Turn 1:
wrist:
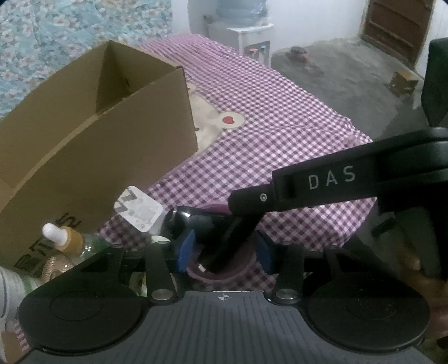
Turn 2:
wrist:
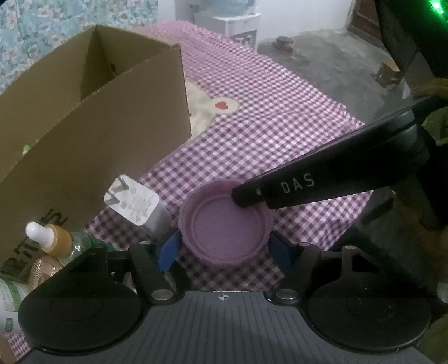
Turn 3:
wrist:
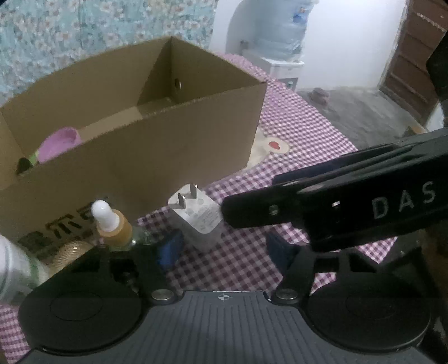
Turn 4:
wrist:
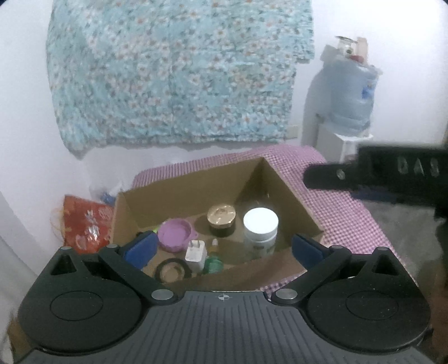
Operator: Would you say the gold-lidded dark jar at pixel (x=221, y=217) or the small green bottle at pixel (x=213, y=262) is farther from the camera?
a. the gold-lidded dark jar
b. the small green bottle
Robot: a.
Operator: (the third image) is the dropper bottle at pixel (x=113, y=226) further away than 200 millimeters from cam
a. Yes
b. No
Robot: b.
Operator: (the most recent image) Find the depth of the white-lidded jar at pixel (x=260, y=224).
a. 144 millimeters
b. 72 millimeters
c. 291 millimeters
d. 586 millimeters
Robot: c.
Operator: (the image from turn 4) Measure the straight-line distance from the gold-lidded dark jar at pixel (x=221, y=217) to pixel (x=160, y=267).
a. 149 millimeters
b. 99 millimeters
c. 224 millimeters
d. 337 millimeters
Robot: a.
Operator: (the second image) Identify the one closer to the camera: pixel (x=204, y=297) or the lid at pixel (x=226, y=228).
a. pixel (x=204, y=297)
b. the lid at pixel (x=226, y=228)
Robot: a.
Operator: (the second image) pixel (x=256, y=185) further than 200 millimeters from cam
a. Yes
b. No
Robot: b.
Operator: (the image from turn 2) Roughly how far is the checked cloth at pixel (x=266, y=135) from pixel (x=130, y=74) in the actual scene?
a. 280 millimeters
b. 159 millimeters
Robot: b.
